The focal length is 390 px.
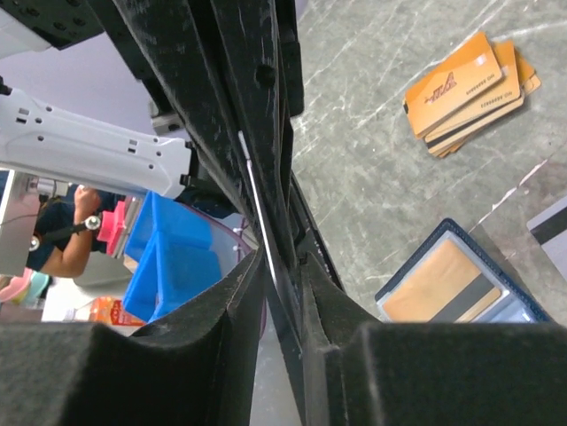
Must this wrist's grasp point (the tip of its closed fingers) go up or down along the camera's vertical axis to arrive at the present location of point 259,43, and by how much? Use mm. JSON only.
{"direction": "up", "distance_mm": 77}

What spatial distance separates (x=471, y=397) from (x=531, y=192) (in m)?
0.293

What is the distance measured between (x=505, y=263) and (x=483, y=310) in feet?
0.126

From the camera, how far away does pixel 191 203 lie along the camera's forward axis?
0.482 m

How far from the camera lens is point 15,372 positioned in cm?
3.1

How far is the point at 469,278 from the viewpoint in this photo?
0.916 feet

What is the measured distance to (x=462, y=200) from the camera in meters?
0.314

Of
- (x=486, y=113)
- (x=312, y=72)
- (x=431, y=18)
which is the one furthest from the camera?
(x=312, y=72)

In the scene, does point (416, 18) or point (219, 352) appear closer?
point (219, 352)

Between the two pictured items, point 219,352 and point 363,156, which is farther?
point 363,156

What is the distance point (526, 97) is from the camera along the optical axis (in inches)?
11.29

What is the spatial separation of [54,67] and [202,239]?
377 millimetres

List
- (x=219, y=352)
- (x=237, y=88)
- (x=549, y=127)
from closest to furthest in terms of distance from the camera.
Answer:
(x=219, y=352)
(x=237, y=88)
(x=549, y=127)

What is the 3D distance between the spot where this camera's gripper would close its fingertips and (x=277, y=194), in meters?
0.026

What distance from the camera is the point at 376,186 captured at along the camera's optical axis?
405mm

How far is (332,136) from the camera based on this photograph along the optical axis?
491 mm

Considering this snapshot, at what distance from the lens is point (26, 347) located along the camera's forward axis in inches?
1.28

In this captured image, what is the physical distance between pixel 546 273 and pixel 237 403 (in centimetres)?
24.7

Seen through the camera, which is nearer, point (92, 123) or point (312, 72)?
point (92, 123)

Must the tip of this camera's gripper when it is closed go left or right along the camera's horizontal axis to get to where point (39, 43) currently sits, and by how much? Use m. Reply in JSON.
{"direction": "left", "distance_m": 0.154}

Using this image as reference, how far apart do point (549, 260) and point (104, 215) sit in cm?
146.1

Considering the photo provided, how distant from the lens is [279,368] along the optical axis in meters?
0.470

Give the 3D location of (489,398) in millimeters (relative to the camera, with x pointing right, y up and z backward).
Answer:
(16, -14, -29)

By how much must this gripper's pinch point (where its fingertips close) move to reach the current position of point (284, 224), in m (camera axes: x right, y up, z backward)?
(0.002, 0.013, -0.007)

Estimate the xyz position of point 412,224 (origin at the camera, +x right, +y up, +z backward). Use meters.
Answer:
(0.120, -0.011, -0.353)

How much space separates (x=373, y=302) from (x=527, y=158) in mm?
184

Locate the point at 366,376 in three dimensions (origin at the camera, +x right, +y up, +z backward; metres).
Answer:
(0.007, -0.014, -0.032)
